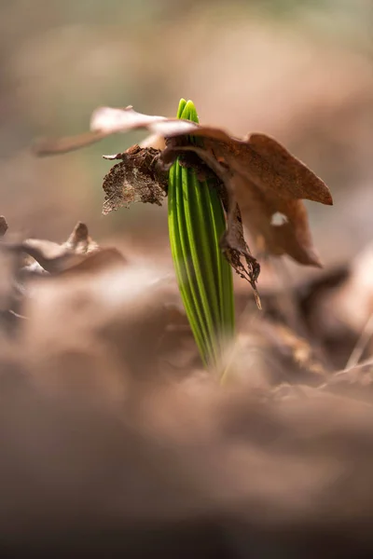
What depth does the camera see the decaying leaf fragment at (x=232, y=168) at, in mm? About 214 millimetres
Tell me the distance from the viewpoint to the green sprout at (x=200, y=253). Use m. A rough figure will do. About 0.21 metres
